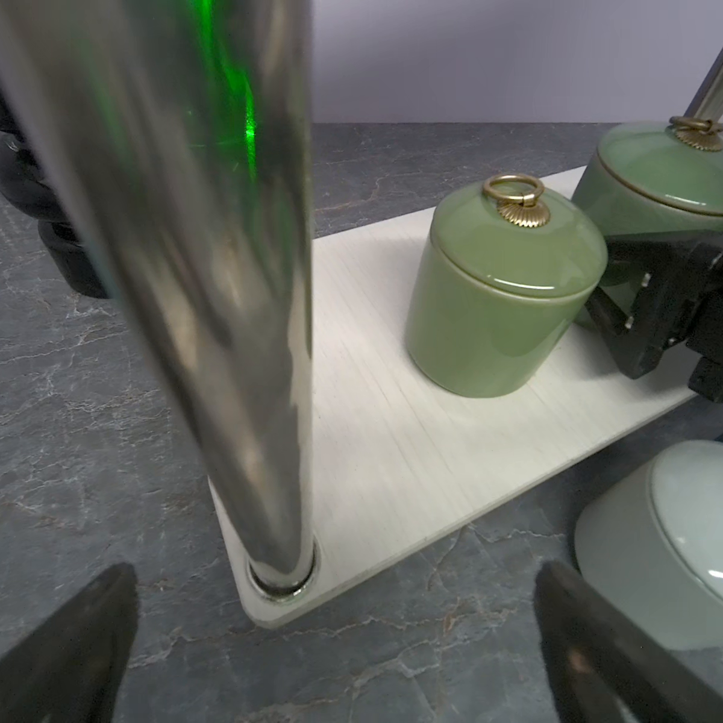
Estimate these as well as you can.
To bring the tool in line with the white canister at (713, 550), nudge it right.
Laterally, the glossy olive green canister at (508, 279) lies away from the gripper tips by 7.1 centimeters to the right.
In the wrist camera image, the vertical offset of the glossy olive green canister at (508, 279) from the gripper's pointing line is 4.1 centimeters up.
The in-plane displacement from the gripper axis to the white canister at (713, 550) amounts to 15.0 centimeters to the right and 4.6 centimeters down.
